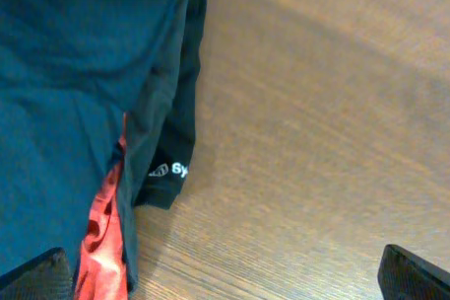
**Question:** In camera terms, does the TCP go up or down to point at the dark navy garment at pixel (39, 45)? Tell me briefly.
**Answer:** Should be up.

**Question:** The dark navy garment at pixel (39, 45) - right of the hand or not? (yes/no)
**Answer:** No.

**Question:** Looking at this photo, what's the depth of the dark navy garment at pixel (39, 45) (centimeters)? Tell me briefly.
**Answer:** About 22.9 cm.

